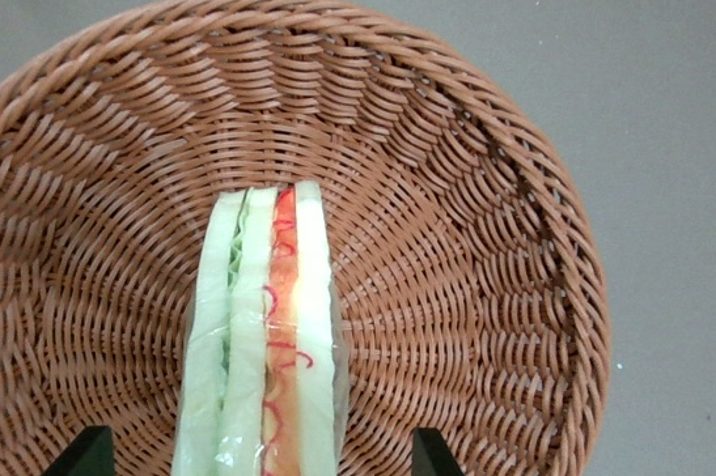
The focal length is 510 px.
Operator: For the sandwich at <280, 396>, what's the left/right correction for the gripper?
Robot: Maybe 0.5 centimetres to the right.
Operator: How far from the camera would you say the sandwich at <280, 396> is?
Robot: I'd say 15.8 centimetres.
